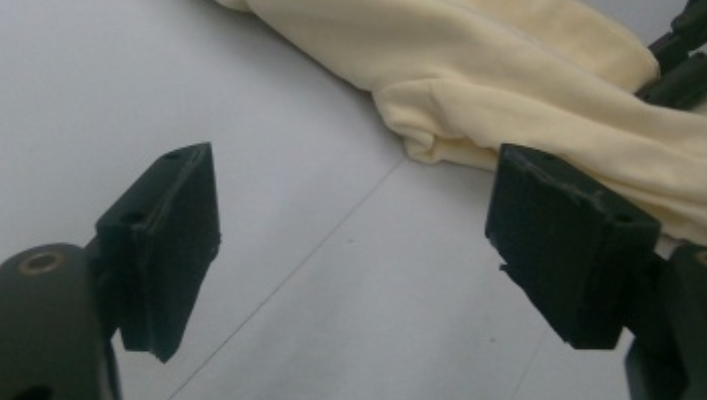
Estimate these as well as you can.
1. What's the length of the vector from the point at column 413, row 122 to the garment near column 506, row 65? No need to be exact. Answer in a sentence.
As the crow flies, the point at column 413, row 122 to the garment near column 506, row 65 is 49 mm.
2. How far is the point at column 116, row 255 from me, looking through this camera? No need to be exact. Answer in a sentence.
Along the camera's viewing axis, the point at column 116, row 255 is 73 mm out.
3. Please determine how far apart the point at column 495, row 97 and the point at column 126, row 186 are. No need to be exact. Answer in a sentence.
In the real scene, the point at column 495, row 97 and the point at column 126, row 186 are separated by 165 mm, point to point.
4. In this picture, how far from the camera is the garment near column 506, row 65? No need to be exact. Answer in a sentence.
The garment near column 506, row 65 has a depth from the camera of 208 mm.
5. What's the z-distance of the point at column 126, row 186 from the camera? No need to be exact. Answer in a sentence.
The depth at the point at column 126, row 186 is 178 mm.
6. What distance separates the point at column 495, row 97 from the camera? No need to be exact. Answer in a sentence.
Relative to the camera, the point at column 495, row 97 sits at a depth of 202 mm.
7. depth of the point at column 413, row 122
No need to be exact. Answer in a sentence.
The depth of the point at column 413, row 122 is 212 mm.
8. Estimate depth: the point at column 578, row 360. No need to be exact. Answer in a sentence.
The distance between the lens and the point at column 578, row 360 is 177 mm.
